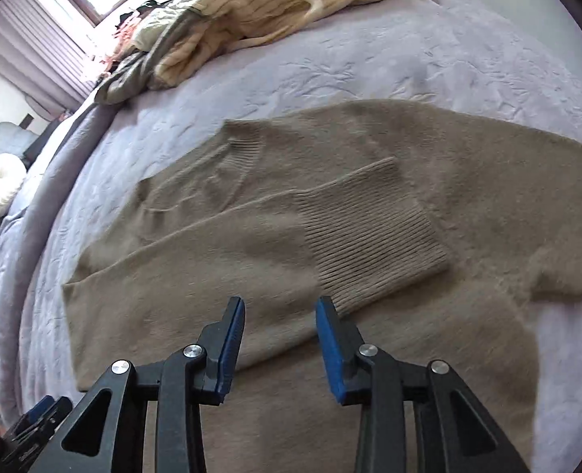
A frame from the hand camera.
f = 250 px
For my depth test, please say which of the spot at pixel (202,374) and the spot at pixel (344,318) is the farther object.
spot at pixel (344,318)

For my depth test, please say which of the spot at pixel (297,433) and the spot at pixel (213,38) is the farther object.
spot at pixel (213,38)

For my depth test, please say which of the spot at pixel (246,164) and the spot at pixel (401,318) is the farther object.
spot at pixel (246,164)

